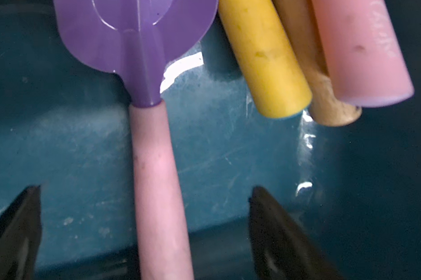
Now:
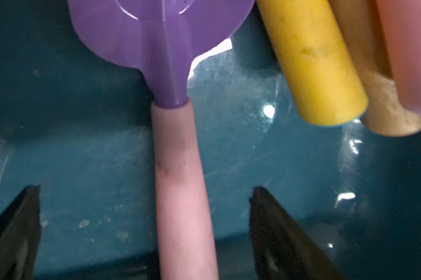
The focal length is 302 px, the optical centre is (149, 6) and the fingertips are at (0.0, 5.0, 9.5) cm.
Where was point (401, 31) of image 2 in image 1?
[331, 35]
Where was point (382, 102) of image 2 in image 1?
[324, 97]
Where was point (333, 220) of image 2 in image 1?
[295, 209]
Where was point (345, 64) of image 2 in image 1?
[291, 64]
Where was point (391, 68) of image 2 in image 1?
[327, 67]
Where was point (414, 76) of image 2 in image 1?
[342, 72]
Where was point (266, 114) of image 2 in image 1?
[232, 113]
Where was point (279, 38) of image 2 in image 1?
[237, 43]
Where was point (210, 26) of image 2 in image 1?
[179, 34]
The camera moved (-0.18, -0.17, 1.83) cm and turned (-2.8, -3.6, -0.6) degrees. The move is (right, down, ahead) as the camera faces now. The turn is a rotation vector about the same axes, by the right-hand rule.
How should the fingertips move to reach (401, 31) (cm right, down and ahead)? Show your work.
Same point in image 1: (331, 35)
Lens distortion: small
Without the rotation = (331, 35) rotated by (2.8, 3.6, 0.6) degrees = (357, 23)
Shift in x = 357 - 401 = -44 px
Pixels from centre = 357 - 149 = 208 px
Depth = (focal length * move right - pixels from centre * move ahead) / shift = (302 * (-0.18) - 208 * 1.83) / (-44) = (-54.36 - 380.64) / (-44) = -435 / (-44) = 9.9 cm
Right of the camera = (x - centre x) * depth / focal length = (401 - 149) * 9.9 / 302 = 8.3 cm
Down from the camera = (y - centre y) * depth / focal length = (31 - 6) * 9.9 / 302 = 0.8 cm
From the fingertips = (right, down, depth) - fingertips = (8.3, 0.8, 9.9) - (0.0, 5.0, 9.5) = (8.3, -4.2, 0.4) cm
Between the fingers? no
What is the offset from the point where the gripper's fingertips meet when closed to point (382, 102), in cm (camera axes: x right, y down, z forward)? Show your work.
Same point in image 1: (324, 97)
Lens distortion: small
Without the rotation = (324, 97) rotated by (2.8, 3.6, 0.6) degrees = (347, 86)
Shift in x = 347 - 382 = -35 px
Pixels from centre = 347 - 149 = 198 px
Depth = (focal length * move right - pixels from centre * move ahead) / shift = (302 * (-0.18) - 198 * 1.83) / (-35) = (-54.36 - 362.34) / (-35) = -416.7 / (-35) = 11.9 cm
Right of the camera ~ 9.2 cm
Down from the camera ~ 3.6 cm
From the fingertips = (right, down, depth) - fingertips = (9.2, 3.6, 11.9) - (0.0, 5.0, 9.5) = (9.2, -1.4, 2.4) cm
Between the fingers? no
